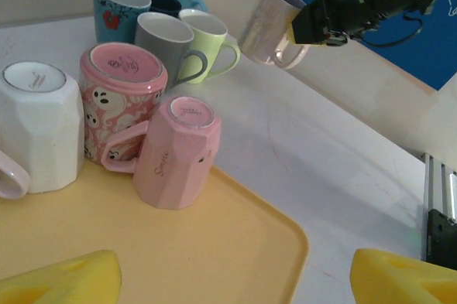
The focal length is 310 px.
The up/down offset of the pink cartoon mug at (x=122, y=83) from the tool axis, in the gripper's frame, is 7 millimetres up.
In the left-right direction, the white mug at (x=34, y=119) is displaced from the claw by 163 millimetres to the left.
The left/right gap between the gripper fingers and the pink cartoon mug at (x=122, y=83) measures 104 millimetres to the left.
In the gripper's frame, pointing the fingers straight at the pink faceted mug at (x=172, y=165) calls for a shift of 60 millimetres to the left and 69 millimetres down.
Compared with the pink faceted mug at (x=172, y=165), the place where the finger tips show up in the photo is lower.
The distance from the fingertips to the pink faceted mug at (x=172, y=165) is 213 millimetres.
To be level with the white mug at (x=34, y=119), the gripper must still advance 163 millimetres.
